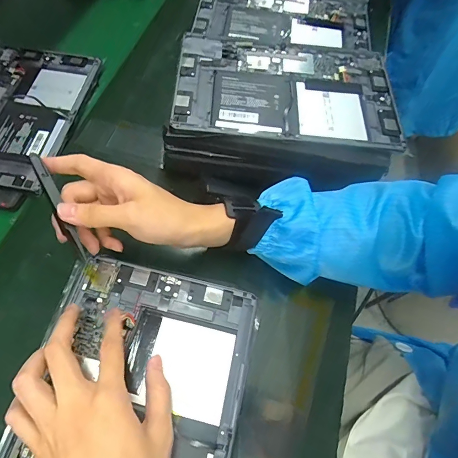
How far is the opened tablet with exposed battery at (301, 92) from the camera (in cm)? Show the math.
Endpoints: (176, 85), (394, 103)
Physical size ≈ 26.0 cm
Apparent size = √((394 - 176)² + (103 - 85)²) = 219 px
Focal length ≈ 350 px
Depth = focal length · physical size / apparent size = 350 · 26.0 / 219 = 41.6 cm
